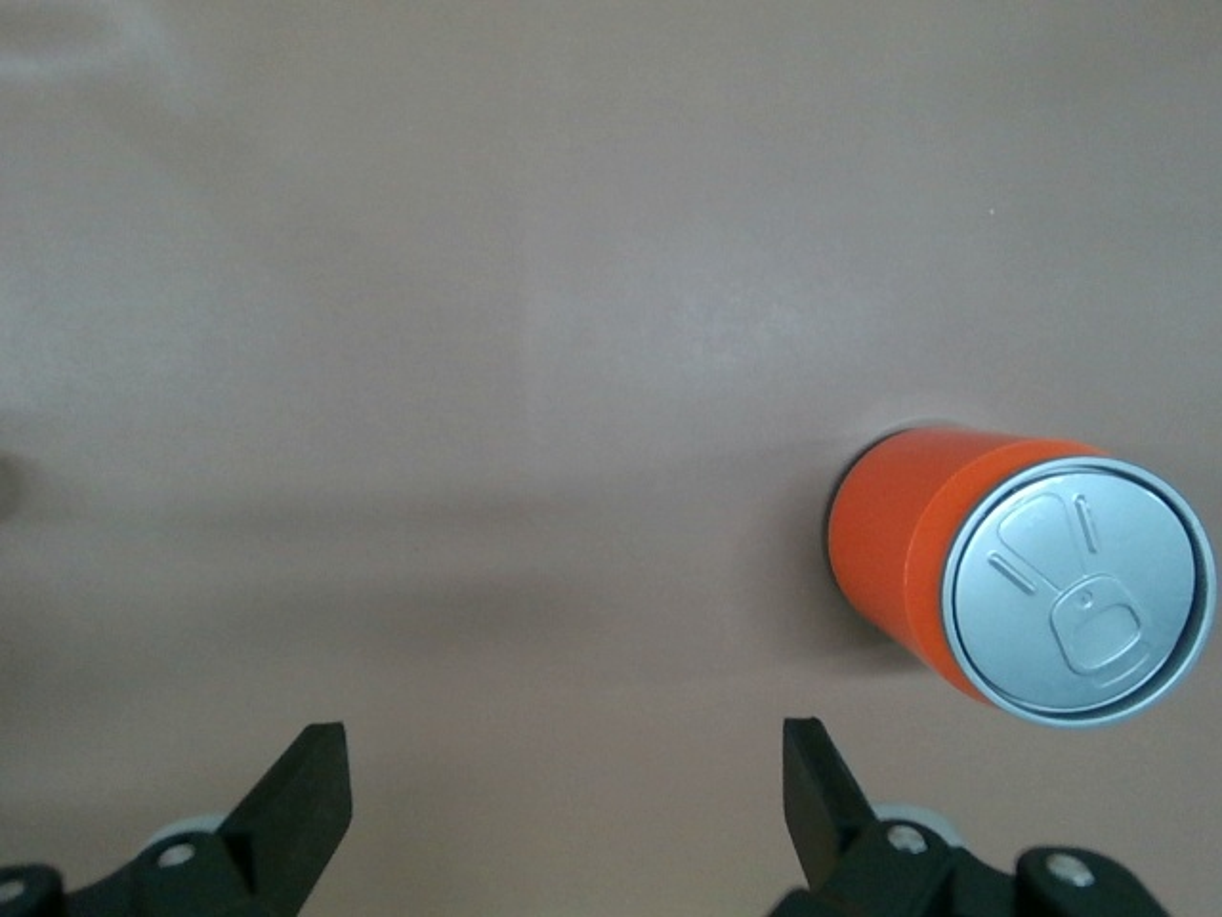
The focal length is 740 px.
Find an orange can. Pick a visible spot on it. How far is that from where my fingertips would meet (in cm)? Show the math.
Where the fingertips would meet: pixel (567, 730), depth ≈ 16.4 cm
Orange can: pixel (1045, 572), depth ≈ 43.2 cm
Forward = object depth − fingertip depth = 43.2 − 16.4 = 26.8 cm
Right of the fingertips ≈ 26.4 cm
Down from the fingertips ≈ 0.5 cm
Distance = √(forward² + right² + down²) = √(26.8² + 26.4² + 0.5²) = 37.6 cm
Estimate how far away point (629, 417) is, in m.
0.622
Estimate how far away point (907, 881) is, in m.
0.097
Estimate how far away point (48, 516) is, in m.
0.623
